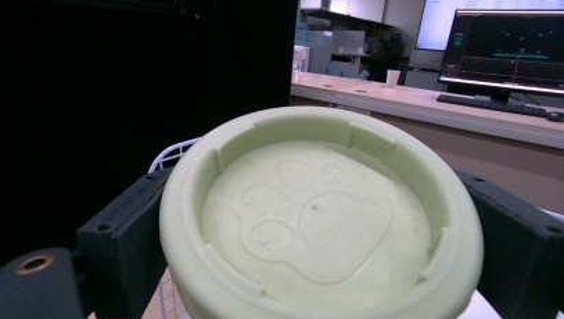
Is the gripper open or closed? The gripper is open, with its two dark jaws apart on either side of the round object.
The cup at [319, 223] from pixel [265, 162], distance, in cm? 2.6
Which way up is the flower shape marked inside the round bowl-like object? It's a paw print, not a flower.
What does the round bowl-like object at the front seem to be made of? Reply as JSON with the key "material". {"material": "plastic"}
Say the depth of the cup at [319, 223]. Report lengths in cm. 8.2
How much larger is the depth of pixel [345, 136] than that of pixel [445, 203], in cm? 2.8
